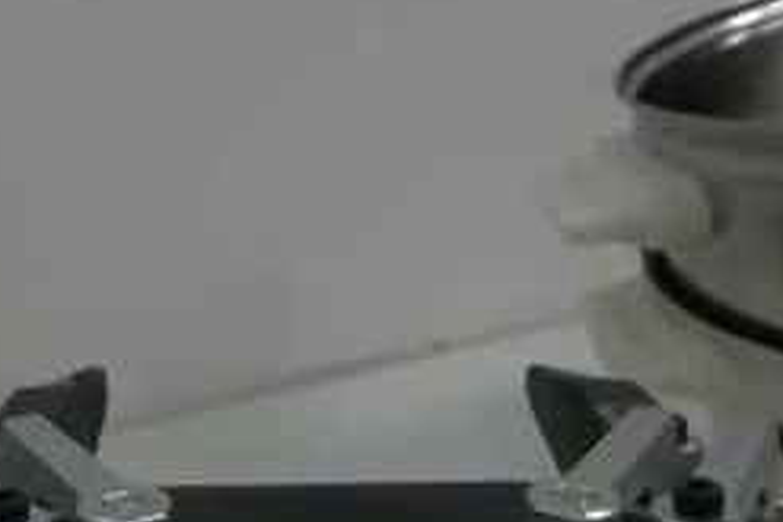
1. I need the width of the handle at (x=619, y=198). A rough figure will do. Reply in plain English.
Something like 0.06 meters.
